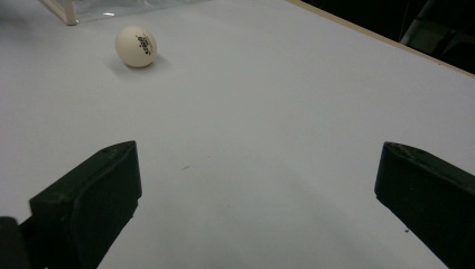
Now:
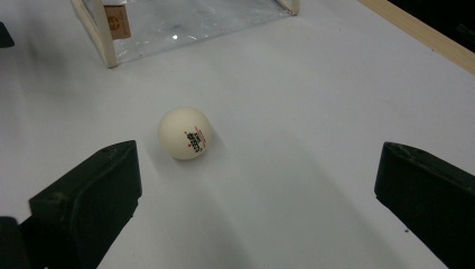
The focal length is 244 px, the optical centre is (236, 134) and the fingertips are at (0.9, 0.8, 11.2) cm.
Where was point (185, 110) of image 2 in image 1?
[135, 27]
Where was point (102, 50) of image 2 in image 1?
[61, 13]
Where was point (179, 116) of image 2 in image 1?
[131, 29]
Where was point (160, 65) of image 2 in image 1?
[114, 25]
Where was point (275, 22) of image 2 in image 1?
[203, 3]
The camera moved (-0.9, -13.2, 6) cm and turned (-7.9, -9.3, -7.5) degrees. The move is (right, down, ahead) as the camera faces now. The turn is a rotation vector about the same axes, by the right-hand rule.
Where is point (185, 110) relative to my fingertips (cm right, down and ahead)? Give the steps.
Match in image 1: (135, 27)
Lens distortion: small
With the camera's turn undone = (135, 27) rotated by (7.9, 9.3, 7.5) degrees = (190, -20)
Shift in y = -20 − 110 = -130 px
Pixels from centre = -20 − 134 = -154 px
Depth = (focal length × move down − pixels from centre × move ahead) / shift = (244 × (-13.2) − (-154) × 6) / (-130) = (-3220.8 − (-924)) / (-130) = -2296.8 / (-130) = 17.7 cm
Right of the camera = (x − centre x) × depth / focal length = (185 − 236) × 17.7 / 244 = -3.7 cm
Down from the camera = (y − centre y) × depth / focal length = (110 − 134) × 17.7 / 244 = -1.7 cm
Offset = (right, down, depth) − fingertips = (-3.7, -1.7, 17.7) − (0.9, 0.8, 11.2) = (-4.6, -2.5, 6.5) cm
Between the fingers? no
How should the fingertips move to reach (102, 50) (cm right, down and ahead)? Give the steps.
Match in image 1: (61, 13)
Lens distortion: small
With the camera's turn undone = (61, 13) rotated by (7.9, 9.3, 7.5) degrees = (122, -38)
Shift in y = -38 − 50 = -88 px
Pixels from centre = -38 − 134 = -172 px
Depth = (focal length × move down − pixels from centre × move ahead) / shift = (244 × (-13.2) − (-172) × 6) / (-88) = (-3220.8 − (-1032)) / (-88) = -2188.8 / (-88) = 24.9 cm
Right of the camera ≈ -13.8 cm
Down from the camera ≈ -8.7 cm
Offset = (right, down, depth) − fingertips = (-13.8, -8.7, 24.9) − (0.9, 0.8, 11.2) = (-14.7, -9.5, 13.7) cm
Between the fingers? no
